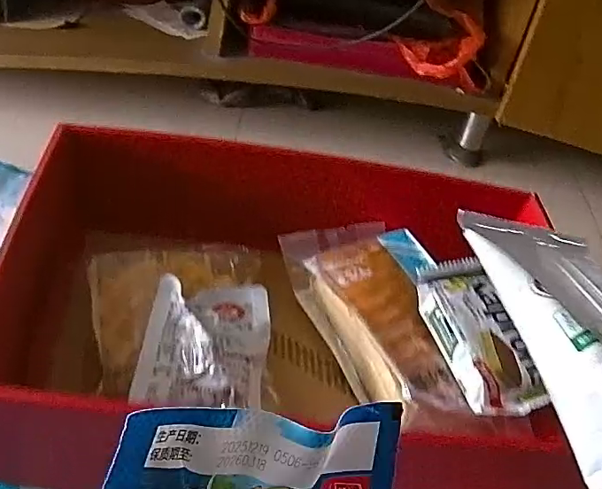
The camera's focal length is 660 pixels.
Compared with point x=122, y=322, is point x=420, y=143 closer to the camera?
Nope

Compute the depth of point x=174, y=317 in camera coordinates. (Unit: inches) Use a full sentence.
Point x=174, y=317 has a depth from the camera of 11.5 inches.

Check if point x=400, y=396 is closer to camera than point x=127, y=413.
Nope

